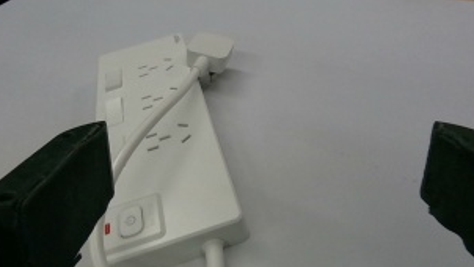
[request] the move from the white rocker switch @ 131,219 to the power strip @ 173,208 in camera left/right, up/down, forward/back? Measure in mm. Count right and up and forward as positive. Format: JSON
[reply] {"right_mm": 24, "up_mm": 6, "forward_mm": 2}
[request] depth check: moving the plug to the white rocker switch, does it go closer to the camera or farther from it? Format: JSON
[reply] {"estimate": "closer"}
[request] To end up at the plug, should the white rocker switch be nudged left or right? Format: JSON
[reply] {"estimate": "right"}
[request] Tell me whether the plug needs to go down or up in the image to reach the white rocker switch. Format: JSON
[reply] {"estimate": "down"}
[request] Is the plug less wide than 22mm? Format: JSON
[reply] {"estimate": false}
